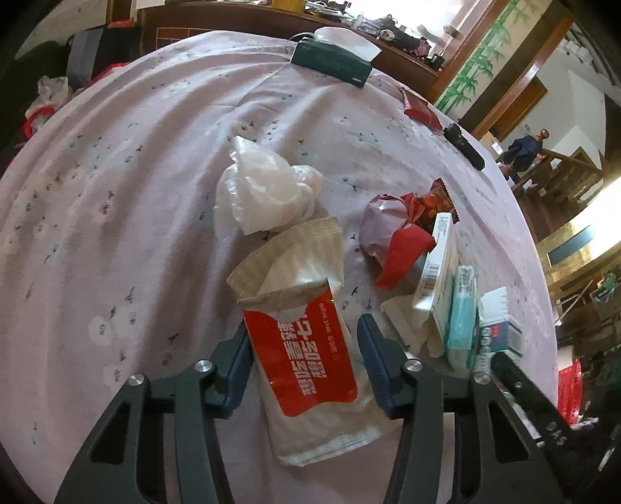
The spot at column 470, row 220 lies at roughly 26.6 centimeters from the camera.
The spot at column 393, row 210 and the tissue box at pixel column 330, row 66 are 36.2 centimeters apart.
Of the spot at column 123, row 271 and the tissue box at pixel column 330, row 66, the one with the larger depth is the tissue box at pixel column 330, row 66.
